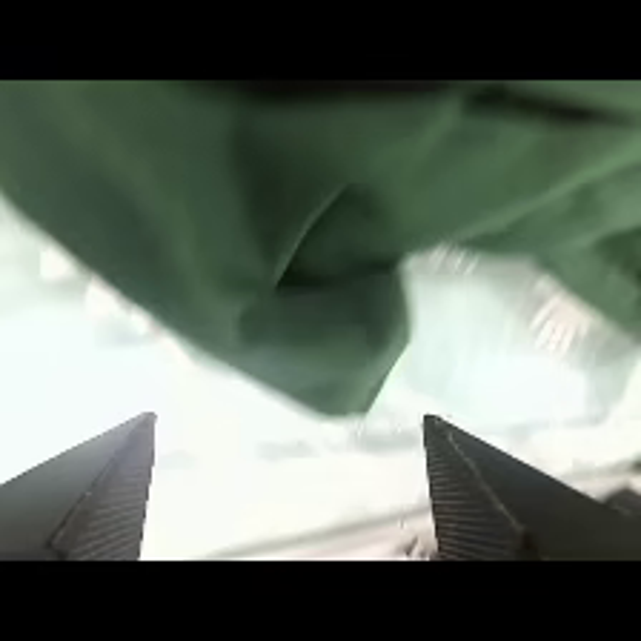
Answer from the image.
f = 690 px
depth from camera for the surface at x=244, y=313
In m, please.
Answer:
The camera is 0.281 m from the surface at x=244, y=313.
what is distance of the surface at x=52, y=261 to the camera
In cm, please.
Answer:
22.4 cm.
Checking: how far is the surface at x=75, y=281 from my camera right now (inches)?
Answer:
Estimated at 9.1 in.
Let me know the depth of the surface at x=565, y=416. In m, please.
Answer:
0.528 m from the camera.
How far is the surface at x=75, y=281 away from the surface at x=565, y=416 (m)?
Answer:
roughly 0.416 m
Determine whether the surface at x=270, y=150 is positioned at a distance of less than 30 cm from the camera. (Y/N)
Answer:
Y.
